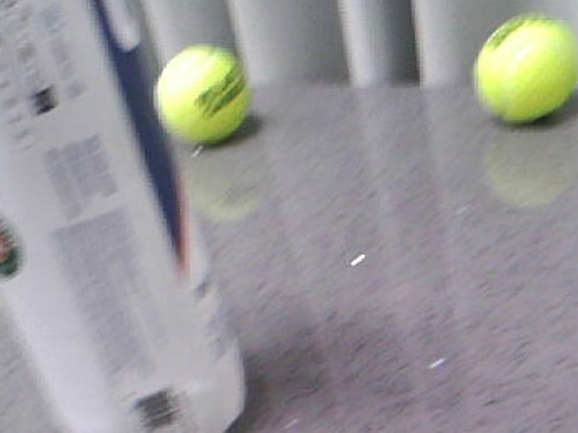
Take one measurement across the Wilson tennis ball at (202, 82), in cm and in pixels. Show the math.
Real span: about 7.1 cm
Edges: (202, 45), (202, 144)
Apparent span = 144 - 45 = 99 px
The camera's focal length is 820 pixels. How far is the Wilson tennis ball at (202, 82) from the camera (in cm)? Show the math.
Distance from the camera = focal length * real span / apparent span = 820 * 7.1 / 99 = 58.8 cm
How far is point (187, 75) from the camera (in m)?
0.604
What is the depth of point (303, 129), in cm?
62.5
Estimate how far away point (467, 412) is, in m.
0.337
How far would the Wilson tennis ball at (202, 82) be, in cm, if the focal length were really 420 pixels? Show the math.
Distance from the camera = focal length * real span / apparent span = 420 * 7.1 / 99 = 30.1 cm
